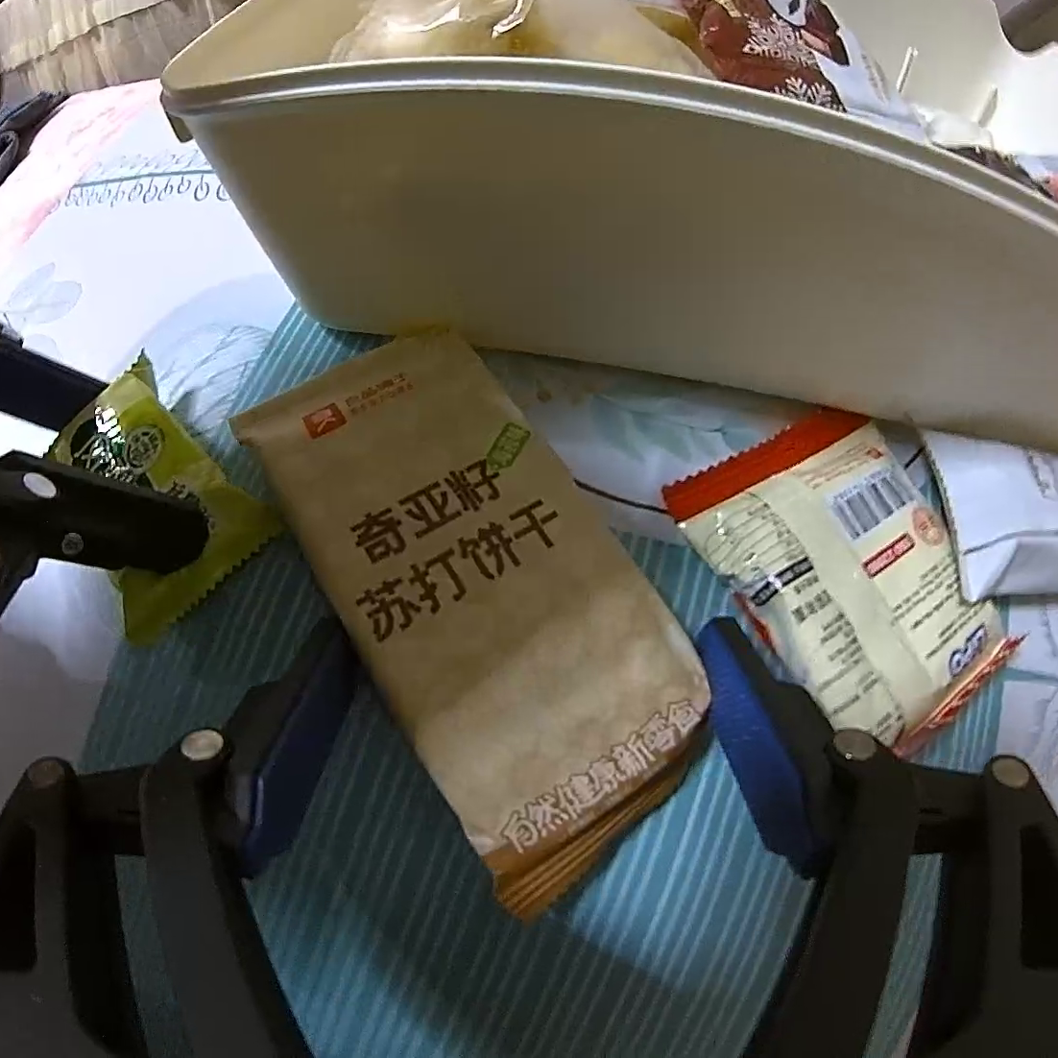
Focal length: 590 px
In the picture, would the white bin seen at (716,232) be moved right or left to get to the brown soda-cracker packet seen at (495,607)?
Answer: left
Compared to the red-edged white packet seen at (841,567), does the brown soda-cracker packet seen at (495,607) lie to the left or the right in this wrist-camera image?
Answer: left
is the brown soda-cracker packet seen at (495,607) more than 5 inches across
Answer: no
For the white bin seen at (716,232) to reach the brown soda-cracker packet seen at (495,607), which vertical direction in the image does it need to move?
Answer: down
